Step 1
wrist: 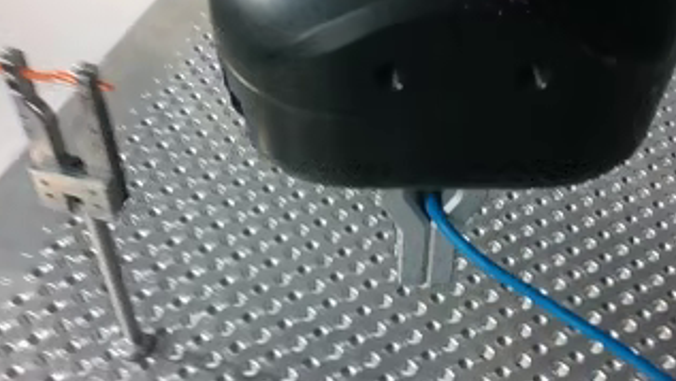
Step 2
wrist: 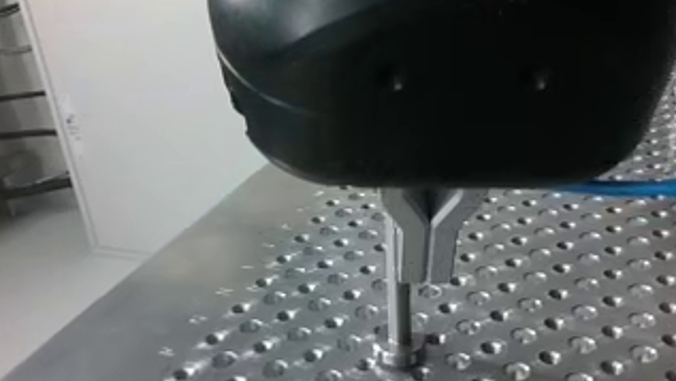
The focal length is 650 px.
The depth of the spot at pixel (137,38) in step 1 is 54.9 centimeters.
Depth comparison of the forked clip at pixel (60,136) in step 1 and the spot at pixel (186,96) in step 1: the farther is the spot at pixel (186,96) in step 1.
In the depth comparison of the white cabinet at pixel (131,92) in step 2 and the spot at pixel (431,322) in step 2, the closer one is the spot at pixel (431,322) in step 2.
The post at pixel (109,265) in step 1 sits 29.2 centimeters from the camera.
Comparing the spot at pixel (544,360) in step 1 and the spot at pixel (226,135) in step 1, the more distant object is the spot at pixel (226,135) in step 1.
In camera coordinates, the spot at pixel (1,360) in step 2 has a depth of 140.5 centimeters.
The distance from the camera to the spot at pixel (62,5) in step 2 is 146.1 centimeters.
